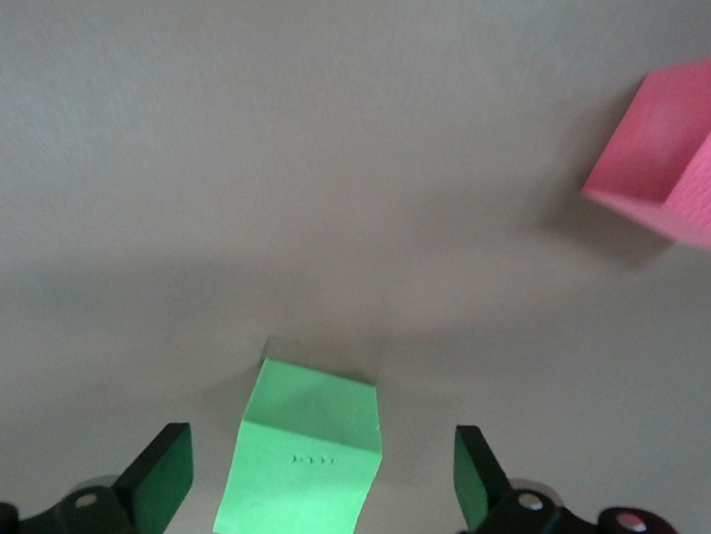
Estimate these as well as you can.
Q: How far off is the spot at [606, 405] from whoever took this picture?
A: 25.6 centimetres
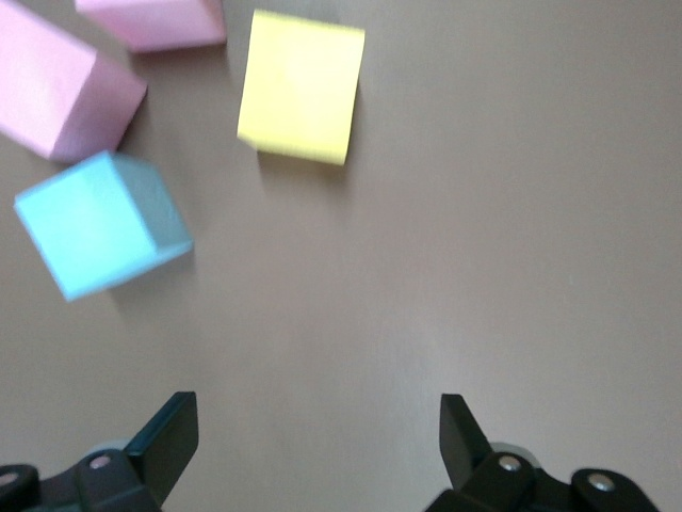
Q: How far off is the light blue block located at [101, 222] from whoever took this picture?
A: 22.6 centimetres
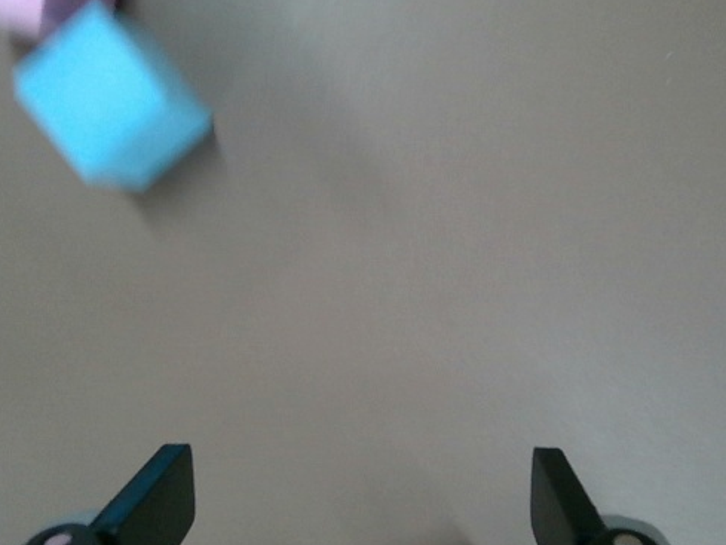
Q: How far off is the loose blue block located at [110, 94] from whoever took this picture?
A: 29.2 centimetres
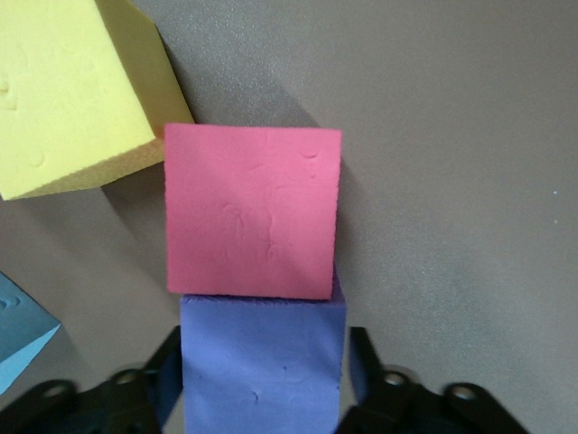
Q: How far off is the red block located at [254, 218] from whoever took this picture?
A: 11.9 centimetres
